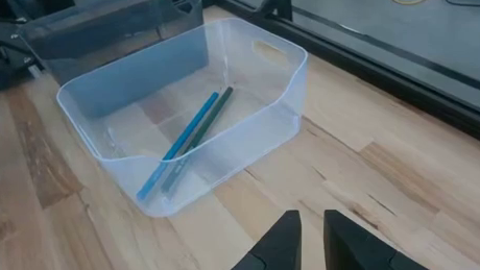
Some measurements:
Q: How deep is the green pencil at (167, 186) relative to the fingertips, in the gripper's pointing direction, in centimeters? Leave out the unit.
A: 15.1
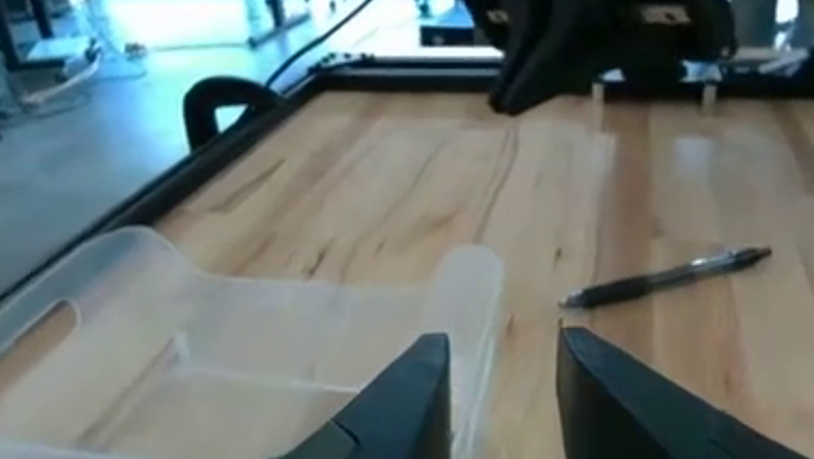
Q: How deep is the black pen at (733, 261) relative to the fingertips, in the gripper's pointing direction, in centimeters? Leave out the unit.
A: 29.7
